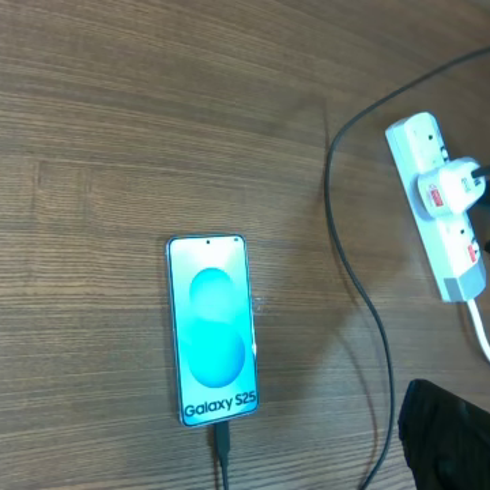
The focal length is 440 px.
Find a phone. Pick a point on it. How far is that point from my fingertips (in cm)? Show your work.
Where the fingertips would meet: at (190, 401), depth ≈ 9.5 cm
Phone: at (208, 266), depth ≈ 35.5 cm
Forward = object depth - fingertip depth = 35.5 - 9.5 = 26.0 cm
Right of the fingertips ≈ 1.2 cm
Down from the fingertips ≈ -1.7 cm
Total distance = sqrt(forward^2 + right^2 + down^2) = sqrt(26.0^2 + 1.2^2 + (-1.7)^2) = 26.1 cm
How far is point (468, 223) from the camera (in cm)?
48.1
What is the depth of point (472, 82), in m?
0.55
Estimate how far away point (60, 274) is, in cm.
31.1
